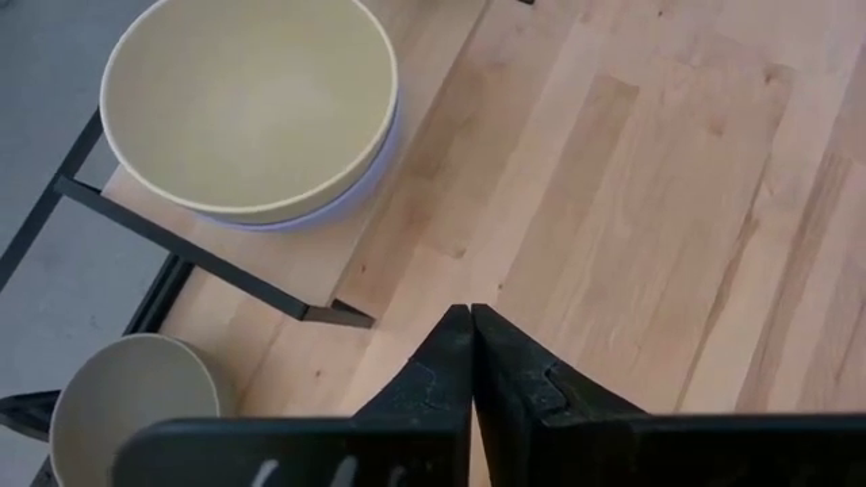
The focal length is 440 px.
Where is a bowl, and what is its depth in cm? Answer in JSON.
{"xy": [149, 380], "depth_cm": 41.0}
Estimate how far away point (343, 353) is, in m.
0.43
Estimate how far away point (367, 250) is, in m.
0.45
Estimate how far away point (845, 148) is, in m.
0.44
